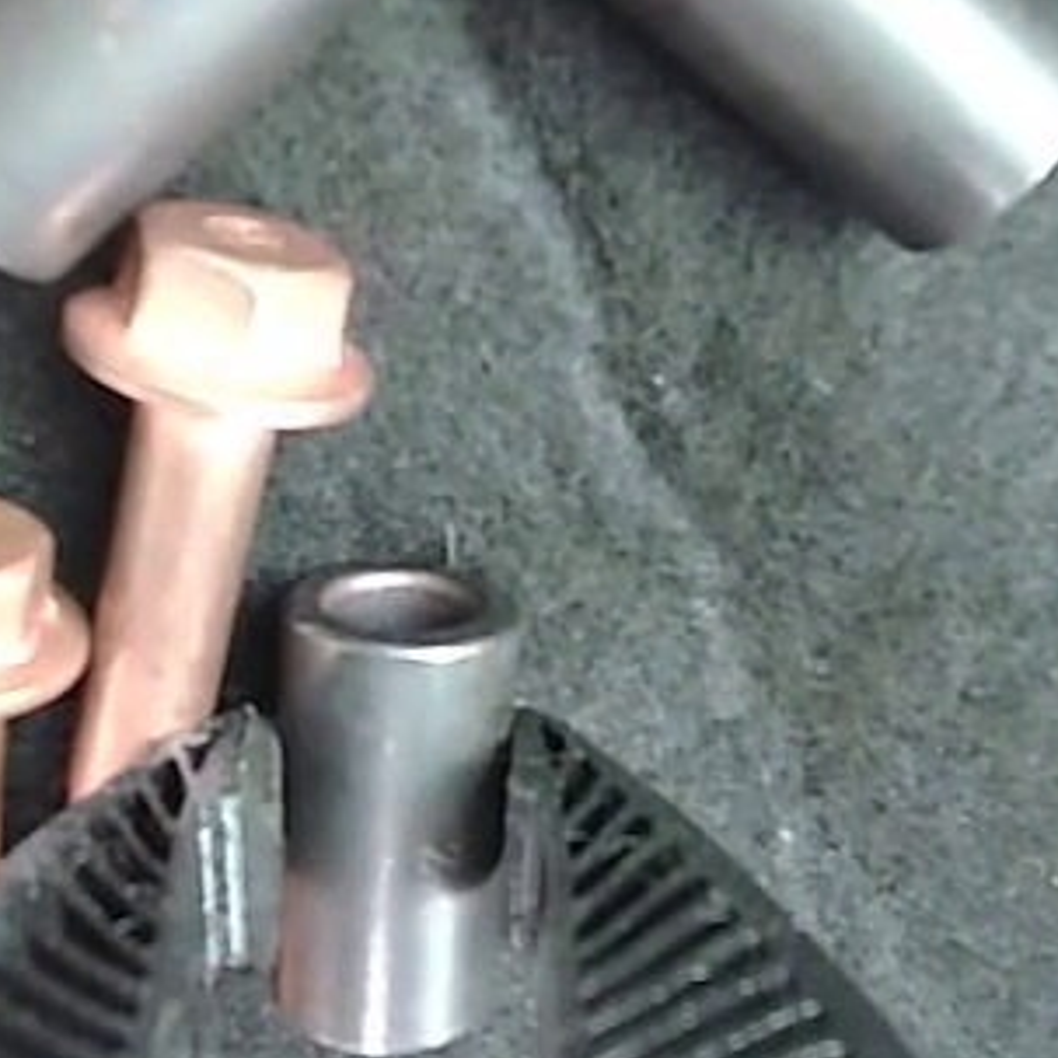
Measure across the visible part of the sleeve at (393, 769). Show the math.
Actual span: about 3.9 cm
Opposite edges: (377, 1056), (405, 568)
Span in the image = sqrt((405 - 377)^2 + (1056 - 568)^2) = 489 px
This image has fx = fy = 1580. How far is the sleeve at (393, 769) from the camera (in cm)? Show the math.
Depth = focal length * actual span / span in the image = 1580 * 3.9 / 489 = 12.6 cm
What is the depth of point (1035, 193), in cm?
12.2
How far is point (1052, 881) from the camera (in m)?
0.144
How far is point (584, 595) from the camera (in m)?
0.134
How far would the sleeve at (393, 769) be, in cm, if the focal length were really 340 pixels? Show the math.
Depth = focal length * actual span / span in the image = 340 * 3.9 / 489 = 2.7 cm
